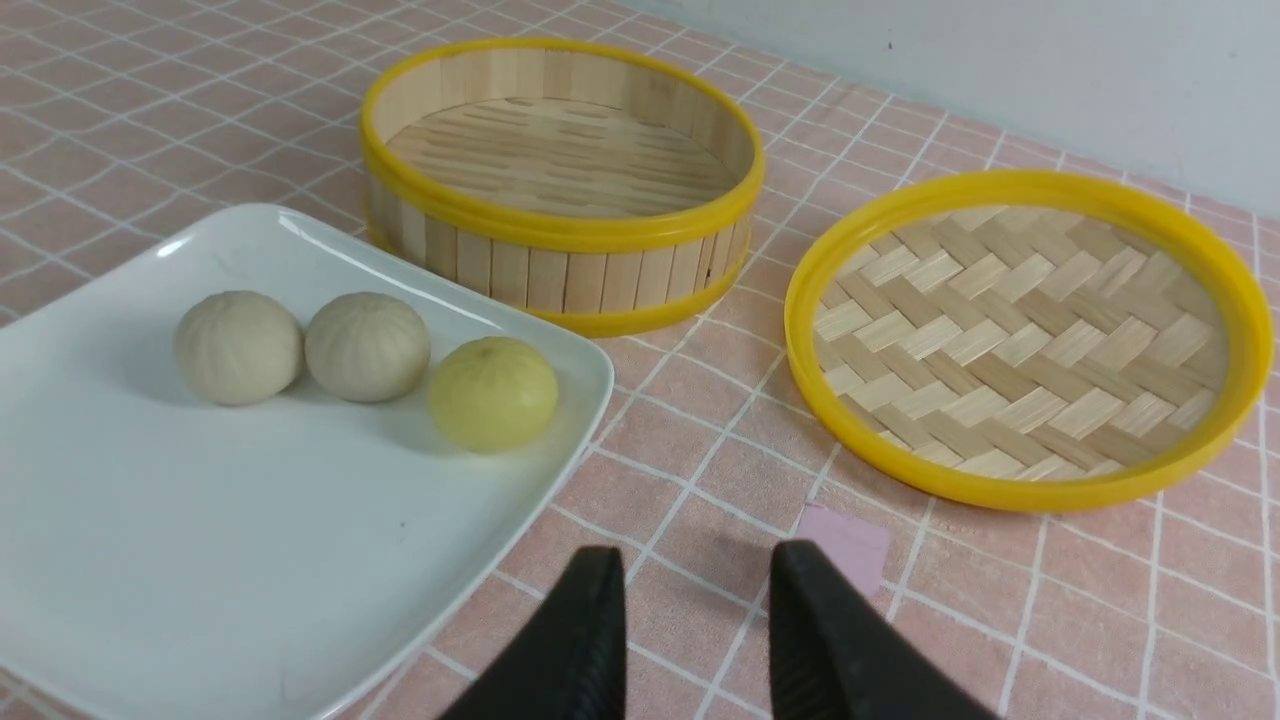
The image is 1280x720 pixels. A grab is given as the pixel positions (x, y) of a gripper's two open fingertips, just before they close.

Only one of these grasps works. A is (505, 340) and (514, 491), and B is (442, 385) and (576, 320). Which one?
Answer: A

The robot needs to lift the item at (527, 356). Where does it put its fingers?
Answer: [[405, 413], [582, 407]]

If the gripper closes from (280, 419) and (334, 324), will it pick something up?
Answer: Yes

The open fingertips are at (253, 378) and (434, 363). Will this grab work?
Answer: No

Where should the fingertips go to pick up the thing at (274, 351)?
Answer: [[282, 431], [311, 311]]

